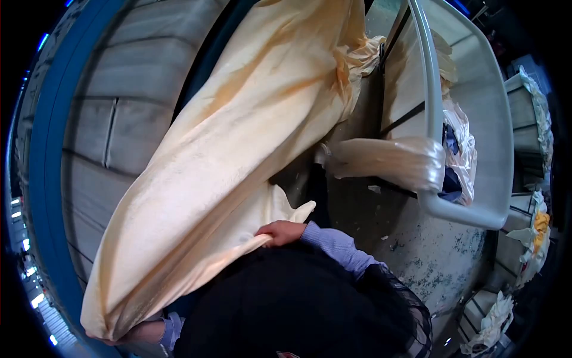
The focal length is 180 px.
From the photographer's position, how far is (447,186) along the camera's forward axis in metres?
0.659

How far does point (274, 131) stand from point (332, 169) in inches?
30.44

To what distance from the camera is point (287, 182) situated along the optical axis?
1.224m

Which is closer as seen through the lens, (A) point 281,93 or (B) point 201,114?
(B) point 201,114

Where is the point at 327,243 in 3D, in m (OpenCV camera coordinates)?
(0.086, 0.127, 0.374)

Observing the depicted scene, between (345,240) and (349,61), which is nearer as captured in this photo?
(345,240)

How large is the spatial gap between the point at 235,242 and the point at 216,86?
40.3 centimetres

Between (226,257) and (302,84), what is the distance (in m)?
0.638

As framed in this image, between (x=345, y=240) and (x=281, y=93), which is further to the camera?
(x=281, y=93)

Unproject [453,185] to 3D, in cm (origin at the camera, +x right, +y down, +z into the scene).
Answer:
(82.7, 0.7, 62.8)

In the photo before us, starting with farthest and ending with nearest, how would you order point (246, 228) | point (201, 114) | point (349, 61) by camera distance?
point (349, 61), point (246, 228), point (201, 114)

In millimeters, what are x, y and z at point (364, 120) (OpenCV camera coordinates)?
(503, -410, 1065)

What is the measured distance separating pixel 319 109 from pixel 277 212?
694 mm

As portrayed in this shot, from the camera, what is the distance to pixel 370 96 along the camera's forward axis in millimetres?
1043

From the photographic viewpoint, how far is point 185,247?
0.912ft

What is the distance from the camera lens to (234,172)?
32.8cm

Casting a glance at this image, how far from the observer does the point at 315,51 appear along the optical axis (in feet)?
2.277

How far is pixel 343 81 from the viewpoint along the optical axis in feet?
3.507

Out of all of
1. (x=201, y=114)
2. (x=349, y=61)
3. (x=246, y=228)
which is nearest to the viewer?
(x=201, y=114)

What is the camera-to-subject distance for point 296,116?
0.541 m

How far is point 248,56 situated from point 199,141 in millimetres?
400

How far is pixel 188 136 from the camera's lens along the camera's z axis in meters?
0.292

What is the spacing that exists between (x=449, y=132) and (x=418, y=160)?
565mm
